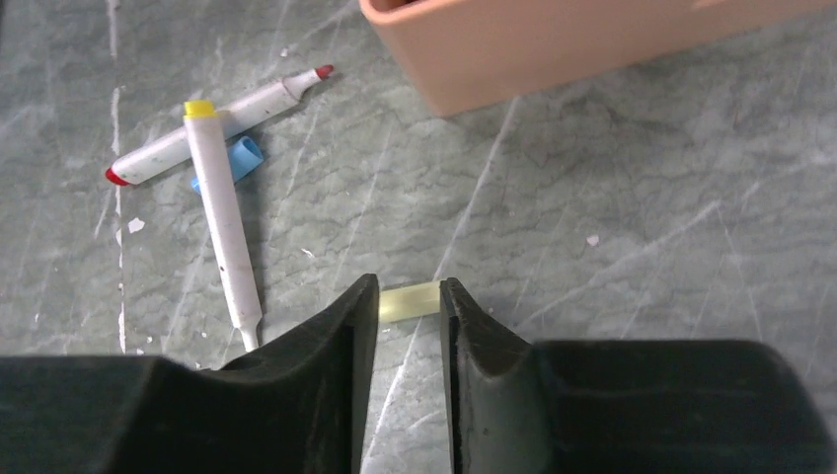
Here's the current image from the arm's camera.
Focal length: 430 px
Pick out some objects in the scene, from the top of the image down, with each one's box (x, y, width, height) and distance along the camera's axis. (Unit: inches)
1. white marker: [105, 65, 229, 121], 7.3 in
2. white marker: [184, 101, 78, 251], 6.5 in
3. blue marker cap: [190, 136, 74, 59], 7.0 in

